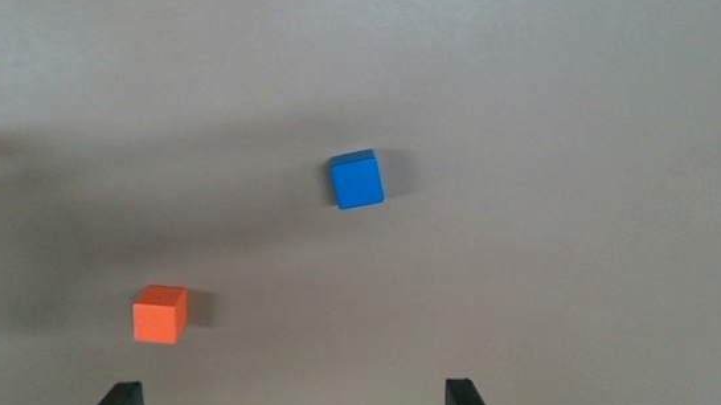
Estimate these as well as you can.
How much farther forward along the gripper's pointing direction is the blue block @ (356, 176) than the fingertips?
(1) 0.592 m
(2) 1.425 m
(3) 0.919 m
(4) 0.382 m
4
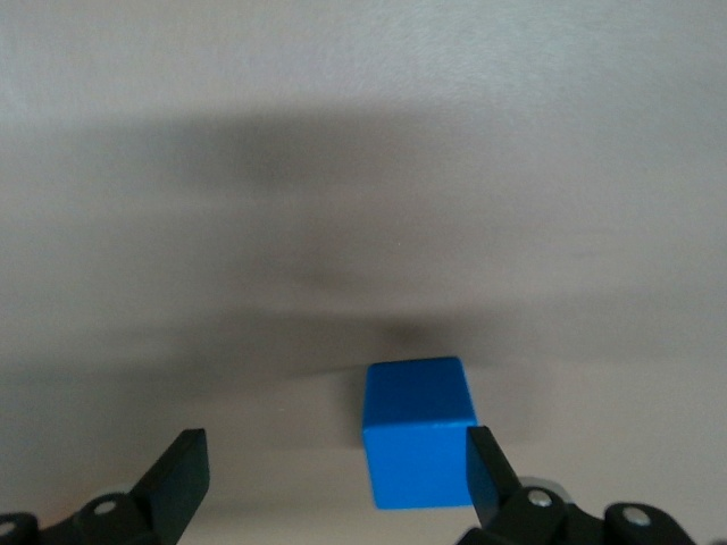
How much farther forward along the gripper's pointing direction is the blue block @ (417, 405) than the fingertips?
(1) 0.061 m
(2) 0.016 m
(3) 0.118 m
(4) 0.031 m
4
